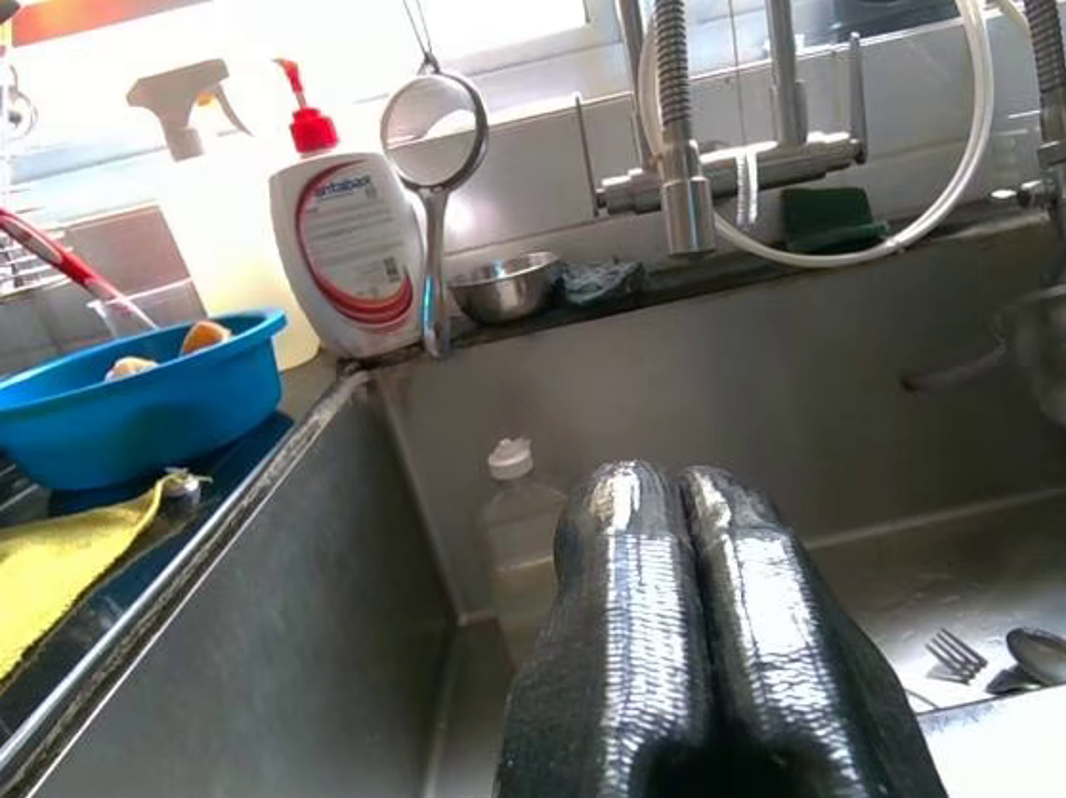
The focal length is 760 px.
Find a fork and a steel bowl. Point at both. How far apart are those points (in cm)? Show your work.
Fork: pixel (958, 657), depth ≈ 48.5 cm
Steel bowl: pixel (503, 291), depth ≈ 52.5 cm
Difference across the image ≈ 38.5 cm
Depth difference = 52.5 − 48.5 = 4.0 cm
Total distance = √(difference across the image² + depth difference²) = √(38.5² + 4.0²) = 38.7 cm
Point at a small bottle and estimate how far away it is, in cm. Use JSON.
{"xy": [520, 516], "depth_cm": 51.3}
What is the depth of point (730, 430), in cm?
58.1
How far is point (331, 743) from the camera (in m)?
0.358
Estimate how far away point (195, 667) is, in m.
0.271
